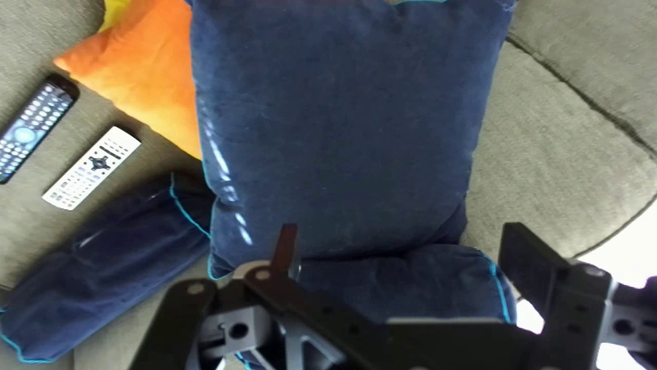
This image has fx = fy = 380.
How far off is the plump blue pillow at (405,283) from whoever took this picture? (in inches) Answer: Close to 20.2 inches.
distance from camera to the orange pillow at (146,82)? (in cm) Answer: About 48.0 centimetres.
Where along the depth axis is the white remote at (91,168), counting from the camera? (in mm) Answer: About 666 millimetres from the camera.
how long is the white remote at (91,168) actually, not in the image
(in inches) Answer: Maybe 7.7 inches.
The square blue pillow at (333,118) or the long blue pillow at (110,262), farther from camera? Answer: Looks like the long blue pillow.
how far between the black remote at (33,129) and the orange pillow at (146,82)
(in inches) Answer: About 9.9 inches, straight-line.
